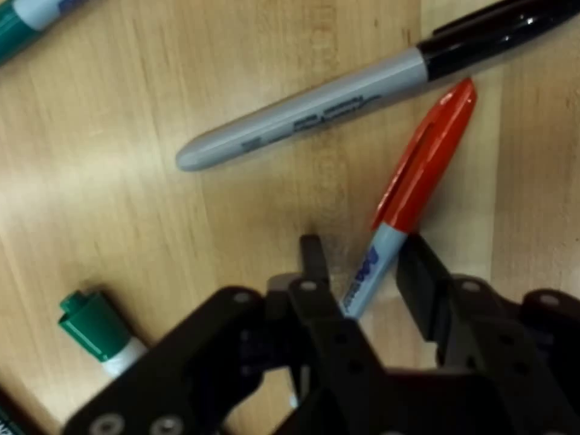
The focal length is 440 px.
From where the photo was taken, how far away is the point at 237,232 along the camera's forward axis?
0.544 ft

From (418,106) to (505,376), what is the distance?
3.62 inches

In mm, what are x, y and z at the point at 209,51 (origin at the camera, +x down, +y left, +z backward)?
(-54, 26, -144)

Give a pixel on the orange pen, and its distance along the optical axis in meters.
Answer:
(405,208), 0.152 meters

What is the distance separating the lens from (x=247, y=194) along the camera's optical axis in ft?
0.53

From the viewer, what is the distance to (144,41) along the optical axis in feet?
0.47

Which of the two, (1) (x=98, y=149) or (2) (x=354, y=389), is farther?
(1) (x=98, y=149)

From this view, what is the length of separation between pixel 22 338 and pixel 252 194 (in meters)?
0.12

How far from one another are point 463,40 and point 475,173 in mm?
46

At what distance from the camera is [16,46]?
0.465 ft

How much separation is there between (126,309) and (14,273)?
47mm

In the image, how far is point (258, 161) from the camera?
0.510 ft

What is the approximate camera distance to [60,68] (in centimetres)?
14.8

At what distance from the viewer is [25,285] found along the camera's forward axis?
178mm

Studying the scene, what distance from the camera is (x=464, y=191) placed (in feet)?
0.52

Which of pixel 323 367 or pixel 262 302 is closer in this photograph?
pixel 323 367

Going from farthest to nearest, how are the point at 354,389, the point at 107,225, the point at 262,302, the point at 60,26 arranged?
the point at 107,225 → the point at 60,26 → the point at 262,302 → the point at 354,389

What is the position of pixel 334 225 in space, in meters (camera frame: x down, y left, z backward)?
(0.003, -0.016, -0.164)
